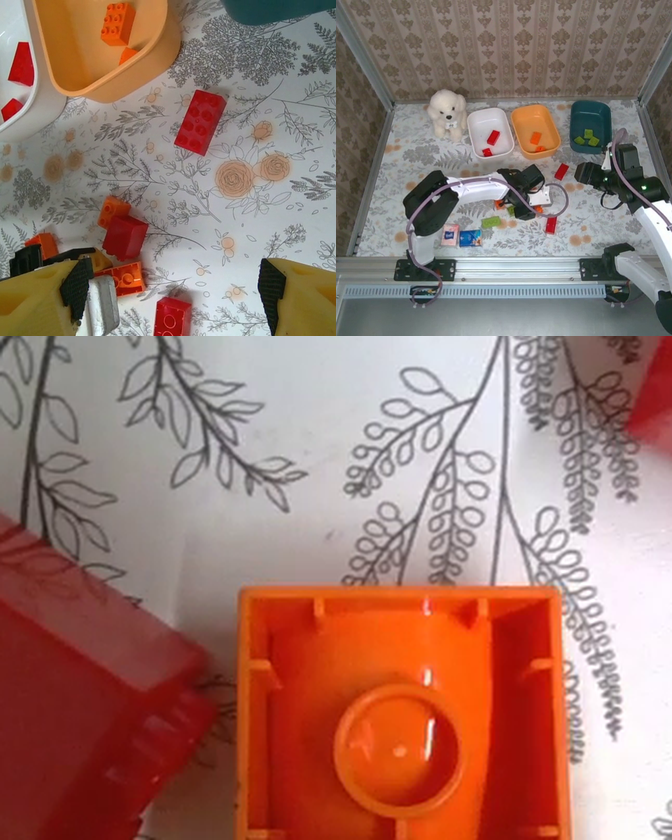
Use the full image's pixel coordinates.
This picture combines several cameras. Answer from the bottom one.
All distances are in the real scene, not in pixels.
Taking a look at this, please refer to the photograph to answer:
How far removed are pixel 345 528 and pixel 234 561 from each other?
0.55 inches

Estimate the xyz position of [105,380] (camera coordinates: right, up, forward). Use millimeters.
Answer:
(-26, 23, 98)

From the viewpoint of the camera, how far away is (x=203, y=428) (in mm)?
98

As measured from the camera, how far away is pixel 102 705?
0.222 feet

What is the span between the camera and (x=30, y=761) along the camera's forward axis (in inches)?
2.66

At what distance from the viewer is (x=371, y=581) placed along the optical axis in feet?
0.319

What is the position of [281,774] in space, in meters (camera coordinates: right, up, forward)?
(-0.005, -0.019, 0.082)

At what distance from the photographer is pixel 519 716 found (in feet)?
0.267

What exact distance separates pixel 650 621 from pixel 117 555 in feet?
0.211

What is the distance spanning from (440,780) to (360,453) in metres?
0.040

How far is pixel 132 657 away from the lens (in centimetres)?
7.6

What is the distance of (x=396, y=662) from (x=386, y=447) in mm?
28

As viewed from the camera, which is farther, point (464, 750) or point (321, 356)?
point (321, 356)

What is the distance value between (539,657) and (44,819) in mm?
48

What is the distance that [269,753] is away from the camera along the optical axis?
8.3 cm

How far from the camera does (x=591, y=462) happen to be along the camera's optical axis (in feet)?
0.316

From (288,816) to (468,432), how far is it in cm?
4.9

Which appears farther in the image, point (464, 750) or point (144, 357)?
point (144, 357)

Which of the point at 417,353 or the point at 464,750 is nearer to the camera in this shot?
the point at 464,750

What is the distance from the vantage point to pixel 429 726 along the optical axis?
7.8cm

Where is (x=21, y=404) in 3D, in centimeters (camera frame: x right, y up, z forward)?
(-3.6, 2.1, 9.8)
